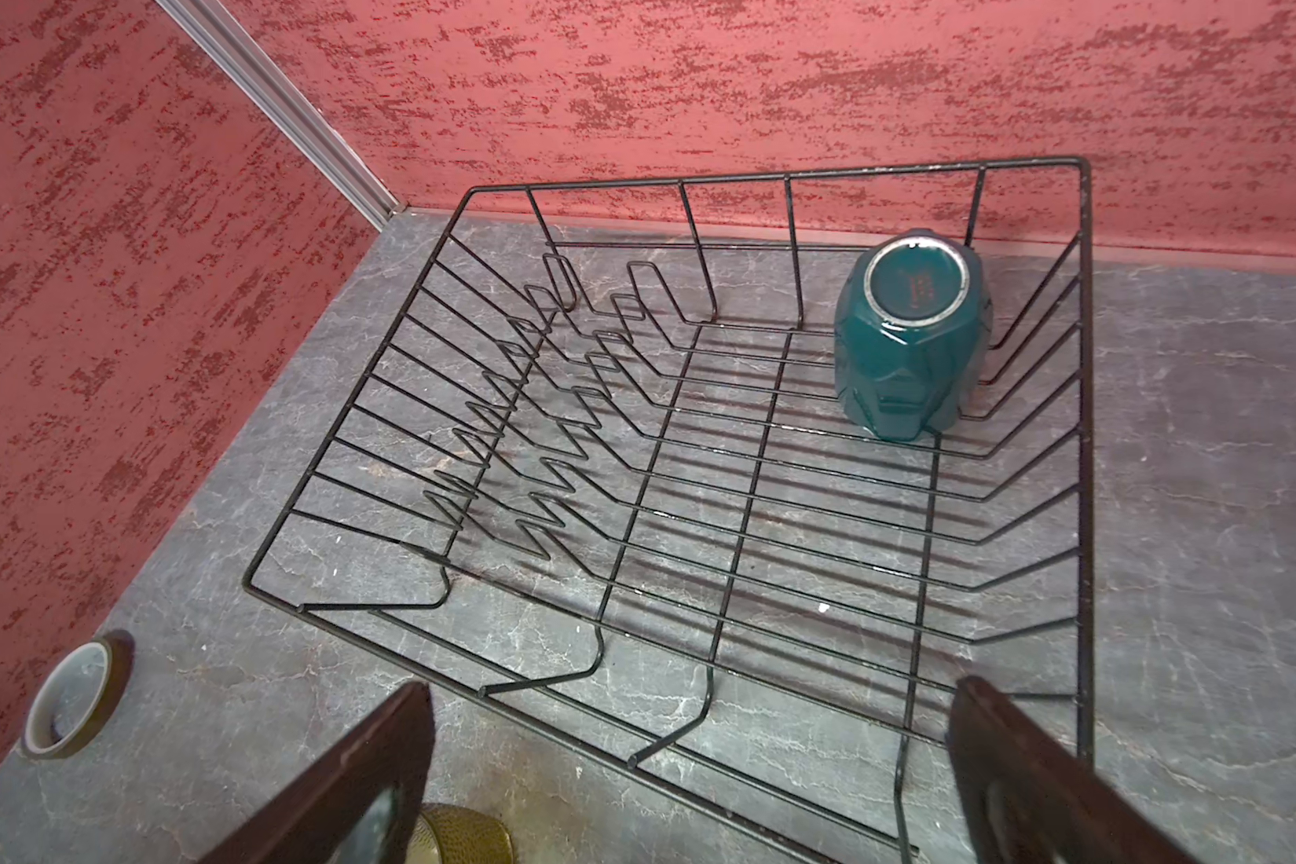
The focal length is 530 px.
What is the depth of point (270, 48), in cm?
58.0
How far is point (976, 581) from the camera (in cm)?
31.4
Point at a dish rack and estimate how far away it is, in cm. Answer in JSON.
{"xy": [642, 553], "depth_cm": 38.5}
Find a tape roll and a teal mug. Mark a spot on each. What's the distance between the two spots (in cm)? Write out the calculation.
Tape roll: at (108, 651), depth: about 48.4 cm
Teal mug: at (914, 298), depth: about 25.6 cm
Gap in the image plane: about 68.9 cm
Depth gap = 48.4 - 25.6 = 22.8 cm
Total distance = sqrt(gap in the image plane^2 + depth gap^2) = sqrt(68.9^2 + 22.8^2) = 72.6 cm
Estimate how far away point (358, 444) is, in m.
0.534
